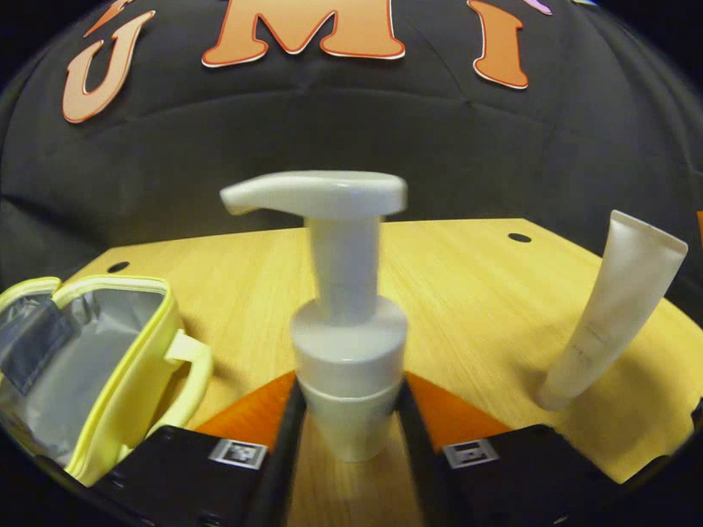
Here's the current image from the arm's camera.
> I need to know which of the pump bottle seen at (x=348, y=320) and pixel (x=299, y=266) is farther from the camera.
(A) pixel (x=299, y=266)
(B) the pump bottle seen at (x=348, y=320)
A
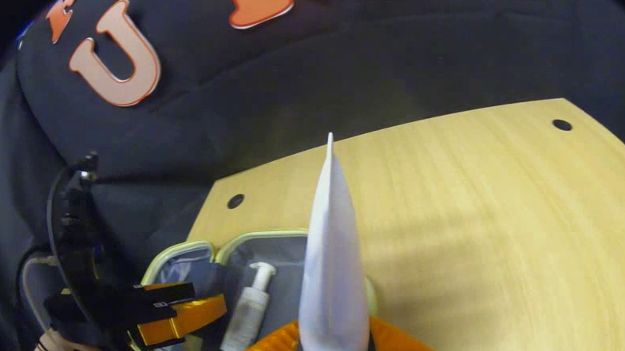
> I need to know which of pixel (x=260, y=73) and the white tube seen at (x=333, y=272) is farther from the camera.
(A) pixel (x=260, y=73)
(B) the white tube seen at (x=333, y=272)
A
